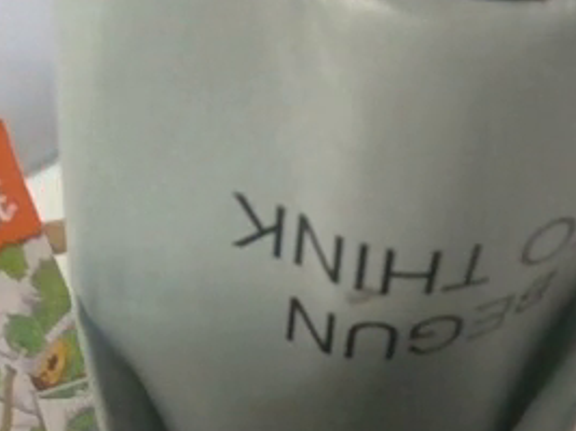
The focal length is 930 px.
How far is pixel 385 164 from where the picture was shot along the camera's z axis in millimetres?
63

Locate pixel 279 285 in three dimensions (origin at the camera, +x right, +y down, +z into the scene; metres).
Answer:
(-0.001, 0.005, 0.070)

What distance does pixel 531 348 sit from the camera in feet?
0.249

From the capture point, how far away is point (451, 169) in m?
0.063

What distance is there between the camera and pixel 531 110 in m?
0.061

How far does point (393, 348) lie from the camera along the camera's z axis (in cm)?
7.1

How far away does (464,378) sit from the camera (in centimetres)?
7.5

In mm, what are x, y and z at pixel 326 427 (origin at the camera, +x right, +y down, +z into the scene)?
(3, 18, 75)

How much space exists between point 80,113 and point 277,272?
2.0 centimetres

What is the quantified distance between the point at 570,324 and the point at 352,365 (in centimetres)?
2.0

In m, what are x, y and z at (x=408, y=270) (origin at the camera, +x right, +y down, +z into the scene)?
(0.009, 0.004, 0.067)

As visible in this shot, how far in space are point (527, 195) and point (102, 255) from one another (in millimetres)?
34

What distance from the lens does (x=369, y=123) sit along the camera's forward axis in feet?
0.200

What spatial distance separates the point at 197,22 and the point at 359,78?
12mm

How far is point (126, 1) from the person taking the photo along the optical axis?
0.215 feet

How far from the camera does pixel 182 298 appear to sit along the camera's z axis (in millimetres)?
74

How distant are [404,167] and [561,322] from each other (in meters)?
0.024

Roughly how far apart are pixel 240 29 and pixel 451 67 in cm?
1.4
